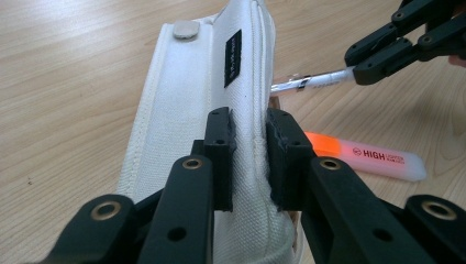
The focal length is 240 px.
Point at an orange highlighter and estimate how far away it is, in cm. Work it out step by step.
Pixel: (369, 158)
Endpoints: (361, 171), (367, 144)
Span in pixels = sqrt((367 - 361)^2 + (171 - 144)^2) = 28 px
Real span: about 2.5 cm
Distance = focal length * real span / span in pixels = 240 * 2.5 / 28 = 21.4 cm
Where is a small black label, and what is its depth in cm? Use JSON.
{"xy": [233, 43], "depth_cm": 16.4}
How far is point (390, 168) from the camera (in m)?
0.20
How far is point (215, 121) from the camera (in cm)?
10.1
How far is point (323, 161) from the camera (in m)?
0.08
